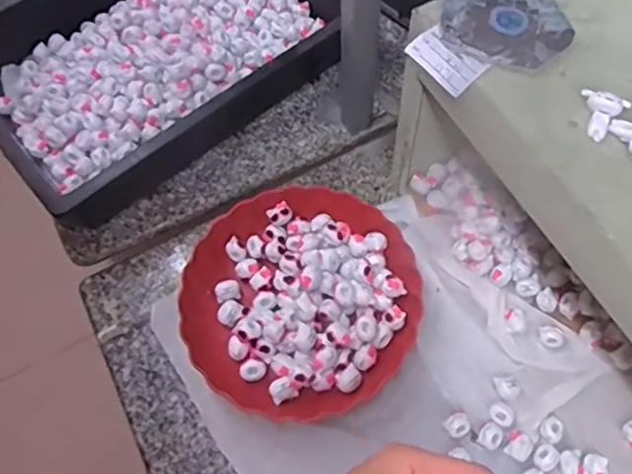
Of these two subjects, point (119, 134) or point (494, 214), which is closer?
point (494, 214)

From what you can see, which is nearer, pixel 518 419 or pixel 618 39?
pixel 618 39

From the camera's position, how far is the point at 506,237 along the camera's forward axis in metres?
0.67

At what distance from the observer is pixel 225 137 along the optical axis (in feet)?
2.57

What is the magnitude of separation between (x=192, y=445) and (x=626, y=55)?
0.54m

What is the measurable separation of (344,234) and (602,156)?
0.33m

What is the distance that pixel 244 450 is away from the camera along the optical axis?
0.64 meters

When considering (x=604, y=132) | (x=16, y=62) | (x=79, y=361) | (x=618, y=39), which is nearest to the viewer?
(x=604, y=132)

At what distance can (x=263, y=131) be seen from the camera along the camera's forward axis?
796 millimetres

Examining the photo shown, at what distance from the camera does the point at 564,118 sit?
0.44 metres

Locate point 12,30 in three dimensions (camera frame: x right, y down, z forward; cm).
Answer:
(-40.1, -27.4, 81.7)

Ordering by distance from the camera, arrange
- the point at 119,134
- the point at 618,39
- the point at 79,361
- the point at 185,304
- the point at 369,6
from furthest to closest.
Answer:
the point at 79,361 > the point at 119,134 > the point at 185,304 > the point at 369,6 > the point at 618,39

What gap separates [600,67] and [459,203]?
26.2cm

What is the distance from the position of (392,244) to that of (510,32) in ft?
0.93

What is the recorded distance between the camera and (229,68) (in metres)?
0.78

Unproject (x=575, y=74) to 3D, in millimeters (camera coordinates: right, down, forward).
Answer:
(199, -124, 452)

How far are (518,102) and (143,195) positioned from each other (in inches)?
18.37

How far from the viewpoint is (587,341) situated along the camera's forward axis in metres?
0.64

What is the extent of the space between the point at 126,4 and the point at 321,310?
515 mm

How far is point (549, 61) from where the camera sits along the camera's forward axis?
0.46 meters

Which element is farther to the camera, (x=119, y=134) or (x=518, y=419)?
(x=119, y=134)

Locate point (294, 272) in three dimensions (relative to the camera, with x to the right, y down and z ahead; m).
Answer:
(-0.023, 0.038, 0.676)

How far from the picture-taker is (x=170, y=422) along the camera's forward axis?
65.4 centimetres
